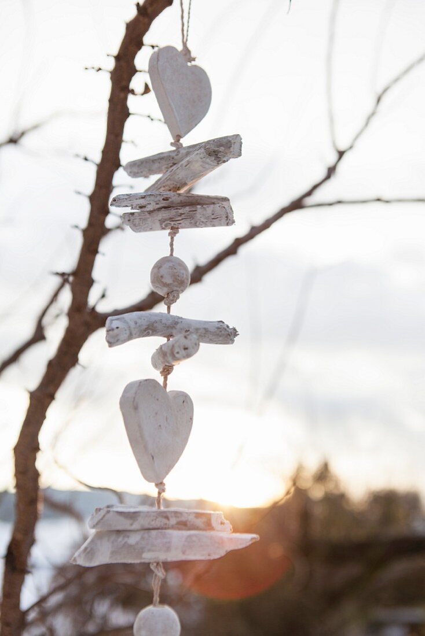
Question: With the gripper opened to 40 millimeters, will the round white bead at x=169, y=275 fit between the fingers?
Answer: Yes.

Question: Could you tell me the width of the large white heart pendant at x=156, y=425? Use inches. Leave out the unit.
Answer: 1.9

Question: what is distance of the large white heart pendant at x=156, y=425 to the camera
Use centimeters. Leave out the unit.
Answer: 71.0

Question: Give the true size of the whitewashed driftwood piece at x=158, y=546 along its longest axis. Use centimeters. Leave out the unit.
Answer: 12.4

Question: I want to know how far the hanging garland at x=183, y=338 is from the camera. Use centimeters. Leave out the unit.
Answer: 70.0

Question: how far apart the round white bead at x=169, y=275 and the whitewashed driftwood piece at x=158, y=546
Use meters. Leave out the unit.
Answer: 0.196

